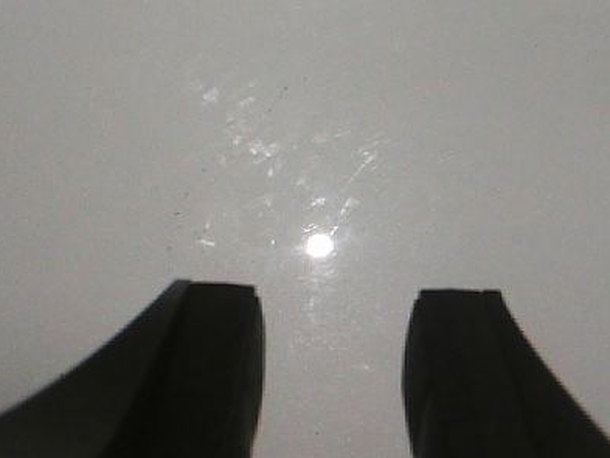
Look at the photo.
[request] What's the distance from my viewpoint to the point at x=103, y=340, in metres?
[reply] around 0.368 metres
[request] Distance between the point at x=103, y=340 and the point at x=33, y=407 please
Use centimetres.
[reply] around 29.3 centimetres
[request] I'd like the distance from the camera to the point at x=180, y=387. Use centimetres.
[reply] around 9.5 centimetres
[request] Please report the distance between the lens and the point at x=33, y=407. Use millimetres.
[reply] around 84 millimetres
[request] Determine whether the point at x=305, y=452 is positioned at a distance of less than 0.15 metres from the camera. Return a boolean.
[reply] false
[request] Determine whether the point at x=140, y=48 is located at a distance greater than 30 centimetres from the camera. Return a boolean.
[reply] true
